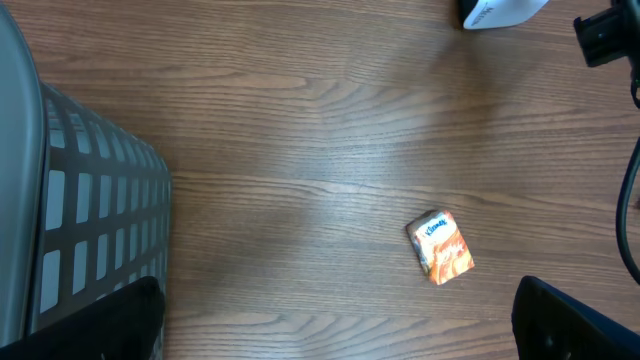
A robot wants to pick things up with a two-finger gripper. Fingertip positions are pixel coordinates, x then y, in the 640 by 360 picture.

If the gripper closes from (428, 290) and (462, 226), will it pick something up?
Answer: Yes

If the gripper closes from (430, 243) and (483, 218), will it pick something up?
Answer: No

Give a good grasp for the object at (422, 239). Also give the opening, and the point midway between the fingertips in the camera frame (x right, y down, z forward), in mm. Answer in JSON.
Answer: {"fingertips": [[408, 268], [459, 221]], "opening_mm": 87, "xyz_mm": [139, 78, 398]}

